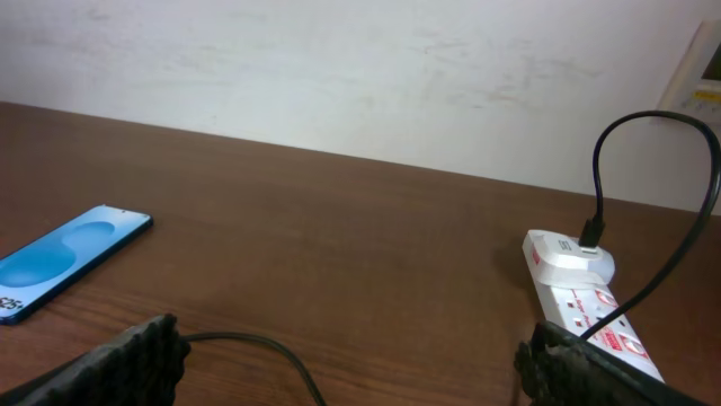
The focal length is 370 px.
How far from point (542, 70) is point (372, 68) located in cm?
24.9

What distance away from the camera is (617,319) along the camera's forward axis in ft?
1.03

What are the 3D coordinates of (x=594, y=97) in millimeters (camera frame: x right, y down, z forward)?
(348, -153, 533)

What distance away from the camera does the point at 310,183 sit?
0.54 meters

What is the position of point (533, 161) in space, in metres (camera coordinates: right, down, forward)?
(0.286, -0.065, 0.591)

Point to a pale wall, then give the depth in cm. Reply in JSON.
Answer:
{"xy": [337, 68], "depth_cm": 57.0}

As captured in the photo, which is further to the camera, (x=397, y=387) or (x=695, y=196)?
(x=695, y=196)

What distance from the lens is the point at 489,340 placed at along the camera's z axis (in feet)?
1.03

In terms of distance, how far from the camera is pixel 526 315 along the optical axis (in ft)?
1.13

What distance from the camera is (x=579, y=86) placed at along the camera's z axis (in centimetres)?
52.9

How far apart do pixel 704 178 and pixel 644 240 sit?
185mm

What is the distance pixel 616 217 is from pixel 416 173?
307mm

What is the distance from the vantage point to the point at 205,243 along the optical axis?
39.0cm

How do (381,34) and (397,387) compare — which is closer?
(397,387)

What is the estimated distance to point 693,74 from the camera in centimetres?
48.7

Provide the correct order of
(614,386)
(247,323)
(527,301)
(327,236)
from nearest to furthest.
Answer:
(614,386) < (247,323) < (527,301) < (327,236)

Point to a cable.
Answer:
(290, 354)

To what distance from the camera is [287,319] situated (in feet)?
1.02

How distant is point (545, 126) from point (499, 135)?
0.07 metres
